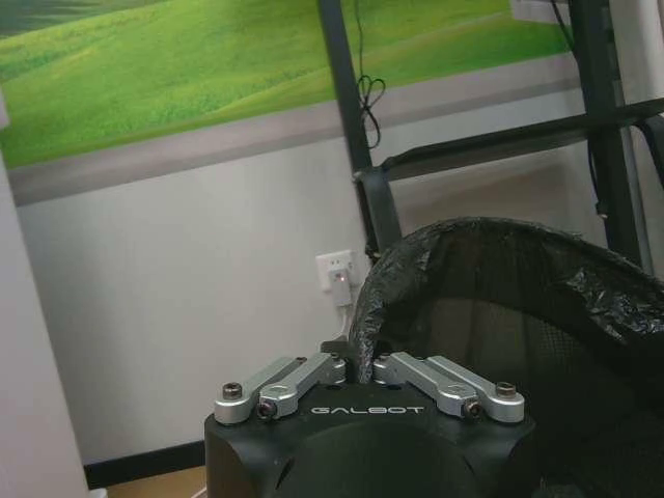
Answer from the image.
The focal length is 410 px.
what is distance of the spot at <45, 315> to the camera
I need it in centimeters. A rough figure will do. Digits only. 93
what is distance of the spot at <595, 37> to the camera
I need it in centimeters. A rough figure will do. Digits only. 81
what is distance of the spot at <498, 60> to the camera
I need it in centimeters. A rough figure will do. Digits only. 92
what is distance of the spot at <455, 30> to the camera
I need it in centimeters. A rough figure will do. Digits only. 92
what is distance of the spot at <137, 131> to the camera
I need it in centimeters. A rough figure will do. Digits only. 91
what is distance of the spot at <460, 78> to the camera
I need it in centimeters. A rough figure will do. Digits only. 92
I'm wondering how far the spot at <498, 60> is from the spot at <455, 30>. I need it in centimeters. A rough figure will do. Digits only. 12
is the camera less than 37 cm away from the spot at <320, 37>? nope
